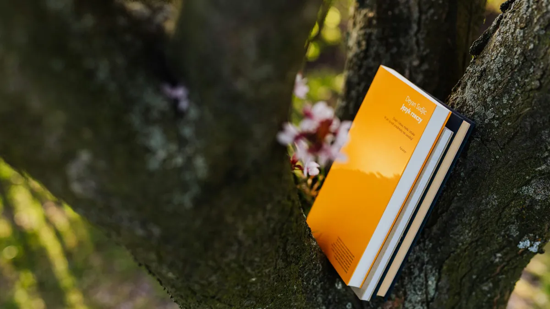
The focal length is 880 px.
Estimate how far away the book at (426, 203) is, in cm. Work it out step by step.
Edge pixels: (459, 114), (386, 296)
Physical size ≈ 19.4 cm
Size in pixels = √((459 − 386)² + (296 − 114)²) = 196 px
Depth = focal length × physical size ÷ size in pixels = 880 × 19.4 ÷ 196 = 87.1 cm
